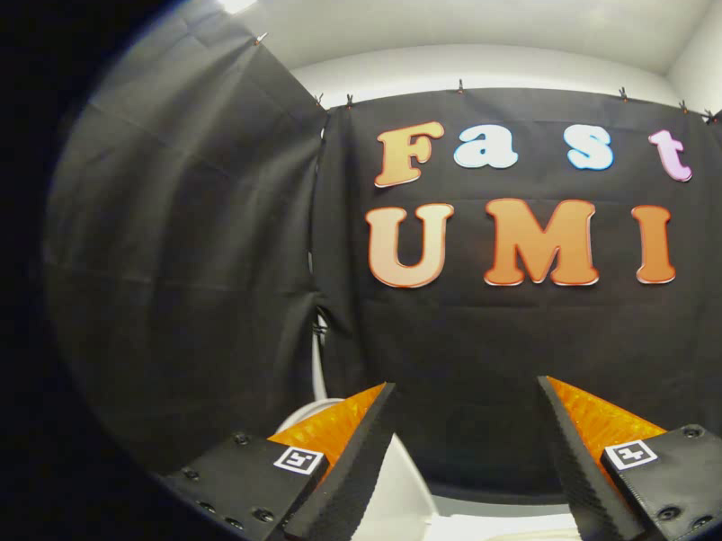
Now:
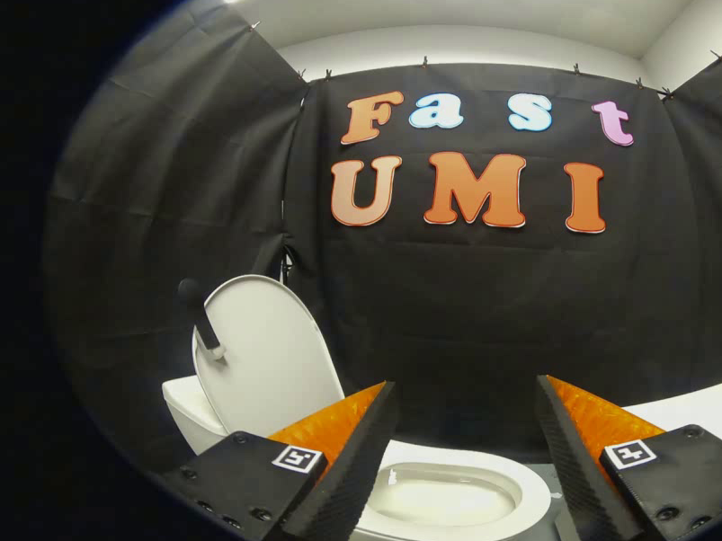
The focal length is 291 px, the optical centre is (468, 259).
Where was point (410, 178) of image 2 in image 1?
[464, 230]
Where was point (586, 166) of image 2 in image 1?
[654, 209]
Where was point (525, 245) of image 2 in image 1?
[596, 303]
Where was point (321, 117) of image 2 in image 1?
[347, 152]
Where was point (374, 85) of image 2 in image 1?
[406, 114]
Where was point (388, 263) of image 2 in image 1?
[443, 329]
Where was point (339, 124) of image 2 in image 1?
[370, 161]
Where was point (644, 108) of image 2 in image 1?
[695, 136]
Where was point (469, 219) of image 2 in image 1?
[537, 279]
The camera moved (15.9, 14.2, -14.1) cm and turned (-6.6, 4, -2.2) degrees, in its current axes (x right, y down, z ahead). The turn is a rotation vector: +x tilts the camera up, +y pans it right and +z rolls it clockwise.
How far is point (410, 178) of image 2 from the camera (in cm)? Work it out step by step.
Same point in image 1: (464, 230)
Lens distortion: too large to triangulate
Depth by eye ≈ 111.7 cm
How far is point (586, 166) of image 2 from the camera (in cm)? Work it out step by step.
Same point in image 1: (654, 209)
Lens distortion: too large to triangulate
Depth by eye ≈ 108.8 cm
